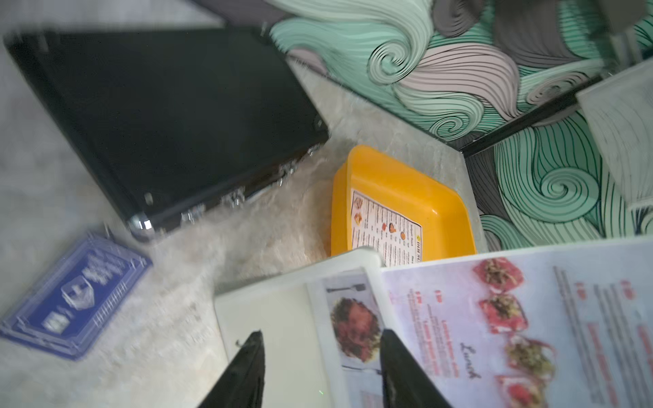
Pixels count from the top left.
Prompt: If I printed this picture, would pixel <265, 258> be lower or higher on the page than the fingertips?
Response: Higher.

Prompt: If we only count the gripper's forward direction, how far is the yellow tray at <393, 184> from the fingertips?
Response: 15.9 inches.

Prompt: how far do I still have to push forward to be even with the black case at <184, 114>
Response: 8.8 inches.

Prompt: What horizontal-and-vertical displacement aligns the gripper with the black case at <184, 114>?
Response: Left: 6.3 inches / up: 2.3 inches.

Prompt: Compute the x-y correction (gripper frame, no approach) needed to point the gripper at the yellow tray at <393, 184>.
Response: Right: 6.1 inches / down: 3.7 inches.

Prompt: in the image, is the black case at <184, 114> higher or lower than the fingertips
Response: Higher.

